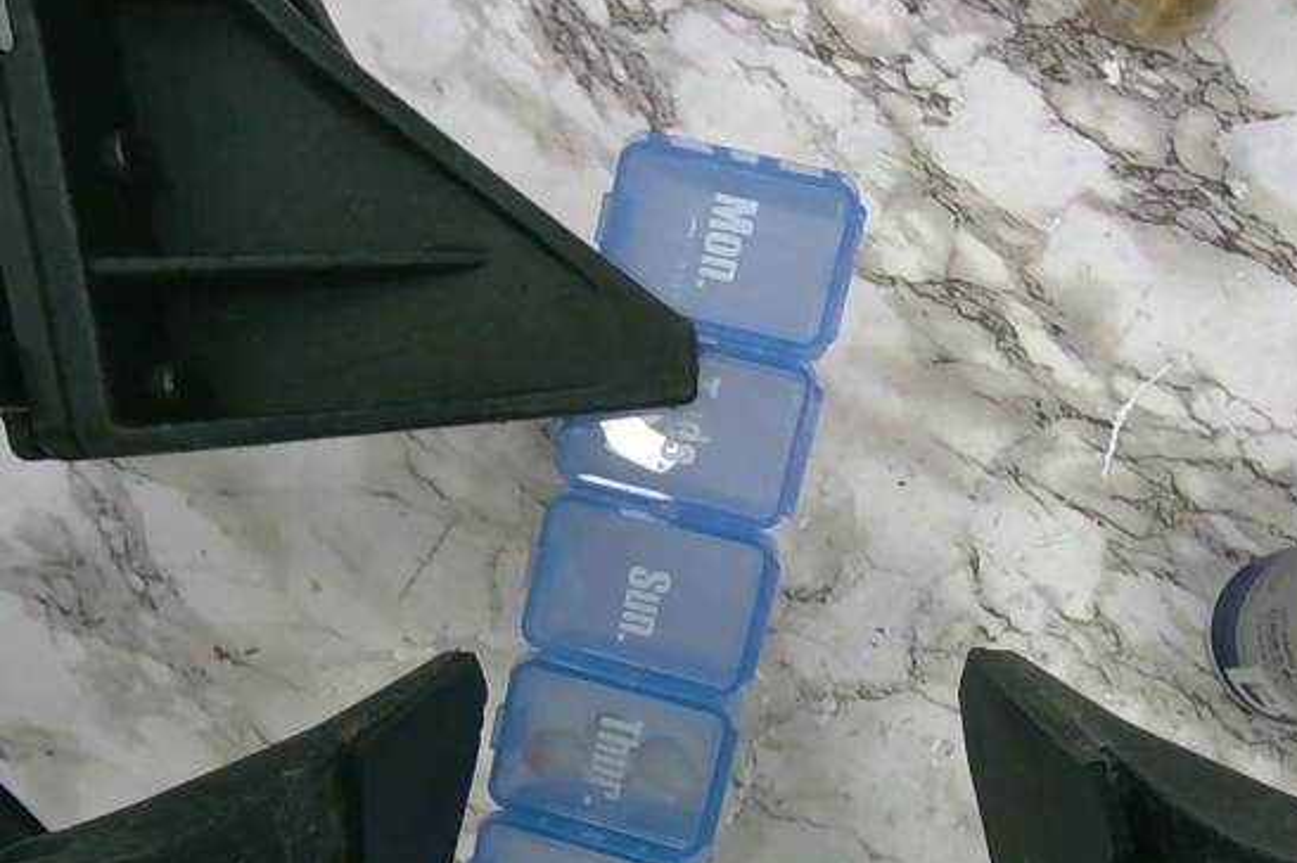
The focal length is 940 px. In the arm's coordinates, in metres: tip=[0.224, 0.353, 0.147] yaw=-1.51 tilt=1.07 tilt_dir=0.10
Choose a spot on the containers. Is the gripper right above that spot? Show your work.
Containers: at (636, 622)
Where the gripper would land: (722, 669)
Gap right in the picture ≈ -0.014 m
Gap up in the picture ≈ 0.008 m
Picture right, in the arm's axes = (cos(yaw), sin(yaw)) = (cos(-1.51), sin(-1.51)) = (0.061, -0.998)
Picture up, in the arm's axes = (-sin(yaw), cos(yaw)) = (0.998, 0.061)
Move = gap right · picture right + gap up · picture up = -0.014 · (0.061, -0.998) + 0.008 · (0.998, 0.061) = (0.007, 0.014) m
New position = tip + move = (0.224, 0.353) + (0.007, 0.014) = (0.231, 0.367) m
Distance to move = √(0.007² + 0.014²) = 0.016 m
Lined up (within 0.02 m)? 0.016 < 0.02, so yes
